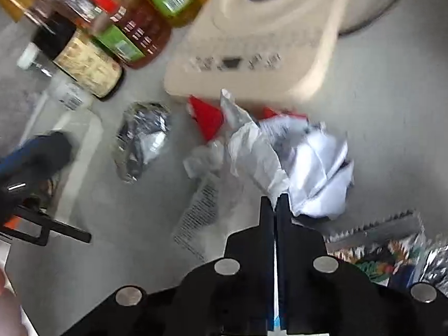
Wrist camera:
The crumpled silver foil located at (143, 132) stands 0.04 m high.
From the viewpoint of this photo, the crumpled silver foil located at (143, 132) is 0.27 m away.
